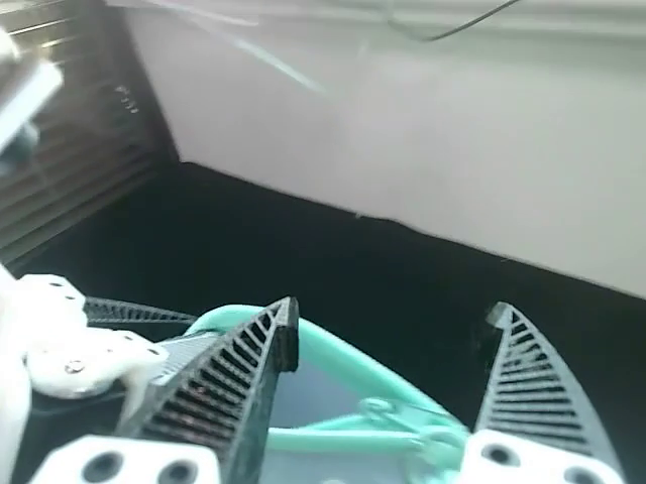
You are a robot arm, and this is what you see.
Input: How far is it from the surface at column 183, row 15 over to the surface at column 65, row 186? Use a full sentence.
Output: As the crow flies, the surface at column 183, row 15 to the surface at column 65, row 186 is 12.7 in.
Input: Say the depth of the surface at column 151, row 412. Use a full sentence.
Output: In camera coordinates, the surface at column 151, row 412 has a depth of 3.4 in.
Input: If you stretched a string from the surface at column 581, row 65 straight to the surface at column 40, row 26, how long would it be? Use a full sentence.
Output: In the real scene, the surface at column 581, row 65 and the surface at column 40, row 26 are separated by 24.9 in, point to point.
